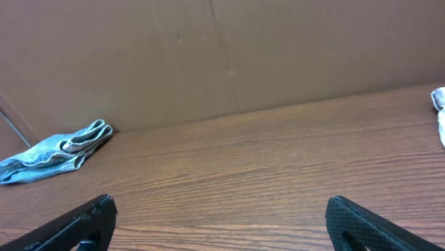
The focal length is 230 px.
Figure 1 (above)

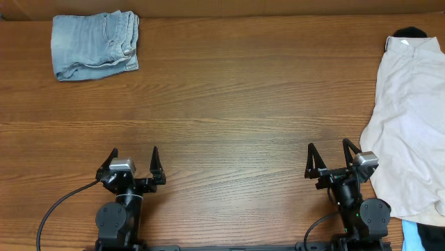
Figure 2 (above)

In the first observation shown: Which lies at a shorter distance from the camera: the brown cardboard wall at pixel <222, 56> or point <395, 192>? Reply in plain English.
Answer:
Point <395, 192> sits closer.
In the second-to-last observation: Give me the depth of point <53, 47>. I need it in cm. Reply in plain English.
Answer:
Roughly 63.6 centimeters from the viewpoint.
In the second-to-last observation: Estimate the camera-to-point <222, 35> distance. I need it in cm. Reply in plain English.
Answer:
Around 54.4 centimeters.
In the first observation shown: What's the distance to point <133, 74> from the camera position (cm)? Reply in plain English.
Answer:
Close to 64.1 centimeters.
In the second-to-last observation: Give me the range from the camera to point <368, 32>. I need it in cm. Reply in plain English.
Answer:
I'd estimate 49.4 centimeters.
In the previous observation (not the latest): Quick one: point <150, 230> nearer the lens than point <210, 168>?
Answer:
yes
